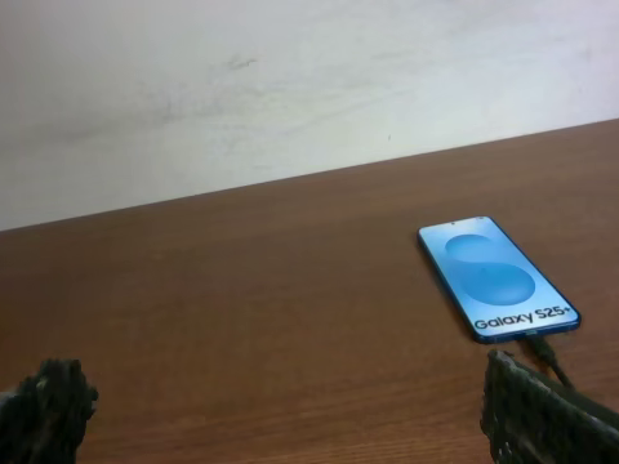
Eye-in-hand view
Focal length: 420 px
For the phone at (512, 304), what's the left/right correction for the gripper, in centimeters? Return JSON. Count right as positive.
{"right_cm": 17.3}
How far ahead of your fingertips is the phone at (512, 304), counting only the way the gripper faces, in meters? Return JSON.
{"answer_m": 0.193}
